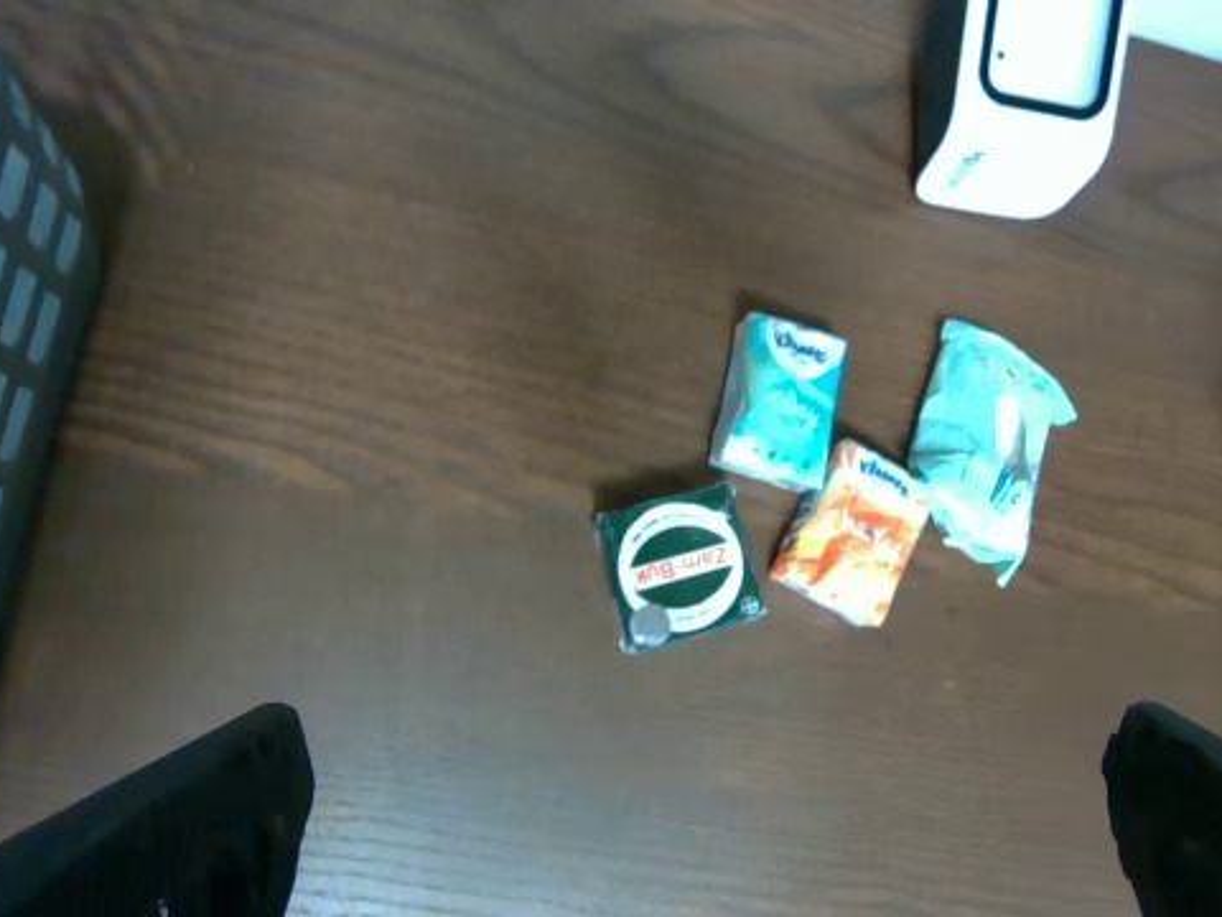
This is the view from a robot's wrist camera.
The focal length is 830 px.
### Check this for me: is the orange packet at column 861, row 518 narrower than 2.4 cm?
Nope

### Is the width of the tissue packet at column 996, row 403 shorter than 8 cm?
Yep

